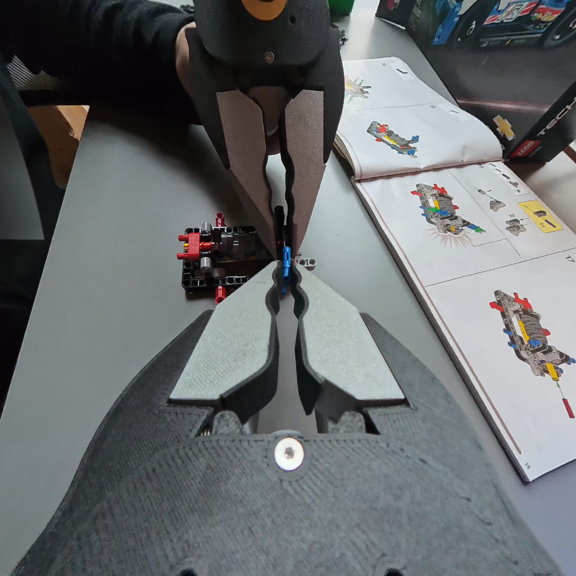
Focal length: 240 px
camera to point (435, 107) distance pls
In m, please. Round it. 0.33
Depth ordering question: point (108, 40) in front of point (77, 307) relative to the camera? No.
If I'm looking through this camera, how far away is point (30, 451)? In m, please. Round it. 0.14
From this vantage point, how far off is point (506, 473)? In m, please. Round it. 0.15
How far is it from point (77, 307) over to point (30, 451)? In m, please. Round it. 0.09
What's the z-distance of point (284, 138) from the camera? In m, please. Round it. 0.15
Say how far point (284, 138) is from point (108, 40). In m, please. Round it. 0.23
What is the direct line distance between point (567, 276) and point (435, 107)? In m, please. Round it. 0.26
